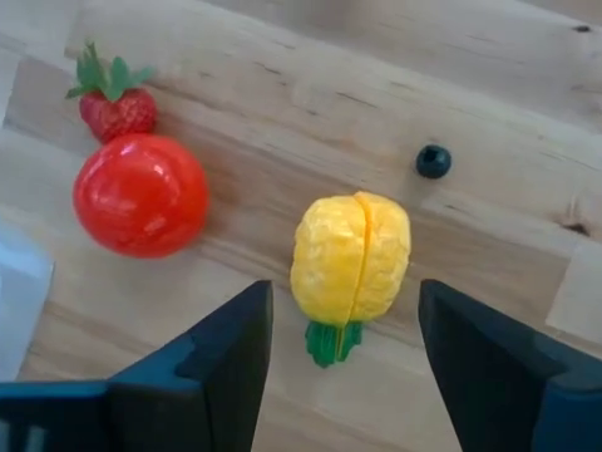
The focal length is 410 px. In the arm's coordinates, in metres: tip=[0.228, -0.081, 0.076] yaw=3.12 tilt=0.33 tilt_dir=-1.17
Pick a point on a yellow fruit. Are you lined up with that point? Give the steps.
Yellow fruit: at (351, 259)
Spot straight below the gripper: (358, 268)
Gap right in the image: about -0.003 m
Gap up in the image: about 0.004 m
Image right, in the arm's axes = (cos(yaw), sin(yaw)) = (cos(3.12), sin(3.12)) = (-1.000, 0.022)
Image up, in the arm's axes = (-sin(yaw), cos(yaw)) = (-0.022, -1.000)
Move = gap right * image right + gap up * image up = -0.003 * (-1.000, 0.022) + 0.004 * (-0.022, -1.000) = (0.003, -0.004) m
Goal = tip + move = (0.228, -0.081) + (0.003, -0.004) = (0.231, -0.085) m
Distance to move = sqrt(0.003^2 + (-0.004)^2) = 0.005 m
Lined up (within 0.02 m)? 0.005 < 0.02, so yes
